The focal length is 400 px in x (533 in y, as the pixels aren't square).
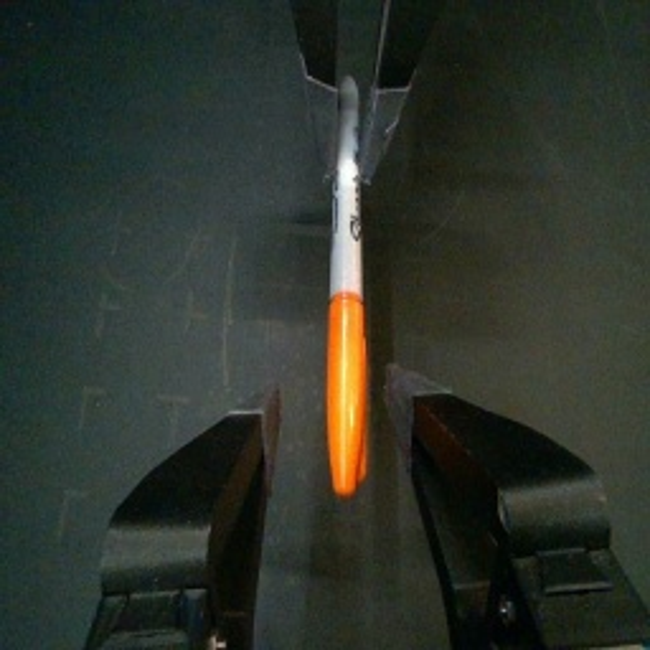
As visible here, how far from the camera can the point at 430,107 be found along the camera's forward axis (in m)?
0.283

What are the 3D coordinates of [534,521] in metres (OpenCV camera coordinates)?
(0.034, 0.023, 0.064)

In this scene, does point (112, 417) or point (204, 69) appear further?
point (204, 69)

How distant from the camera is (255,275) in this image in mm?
242

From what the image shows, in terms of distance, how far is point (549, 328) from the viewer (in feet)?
0.790

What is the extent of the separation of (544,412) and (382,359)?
0.315 feet

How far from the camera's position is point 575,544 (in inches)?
2.50

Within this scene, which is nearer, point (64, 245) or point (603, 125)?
point (64, 245)

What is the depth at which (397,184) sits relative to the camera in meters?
0.264

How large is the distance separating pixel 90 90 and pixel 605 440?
1.215 ft

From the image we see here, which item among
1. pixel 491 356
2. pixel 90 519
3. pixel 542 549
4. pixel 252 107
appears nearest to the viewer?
pixel 542 549

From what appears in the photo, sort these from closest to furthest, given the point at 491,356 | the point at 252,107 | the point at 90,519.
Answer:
the point at 90,519, the point at 491,356, the point at 252,107

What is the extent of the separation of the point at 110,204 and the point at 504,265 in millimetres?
252

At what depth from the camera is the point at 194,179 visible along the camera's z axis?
25.8 cm

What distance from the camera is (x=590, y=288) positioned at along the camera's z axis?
0.818 feet

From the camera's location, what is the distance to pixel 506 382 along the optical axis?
0.231 meters

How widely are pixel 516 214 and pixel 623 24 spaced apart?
0.175 metres

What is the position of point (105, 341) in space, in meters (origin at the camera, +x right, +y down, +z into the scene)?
(-0.126, 0.005, 0.227)

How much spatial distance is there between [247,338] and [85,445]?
96 millimetres

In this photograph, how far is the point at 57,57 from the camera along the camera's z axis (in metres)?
0.281

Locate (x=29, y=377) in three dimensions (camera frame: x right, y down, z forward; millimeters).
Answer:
(-165, 20, 220)

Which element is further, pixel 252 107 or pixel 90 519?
pixel 252 107

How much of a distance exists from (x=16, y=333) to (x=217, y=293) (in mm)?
115
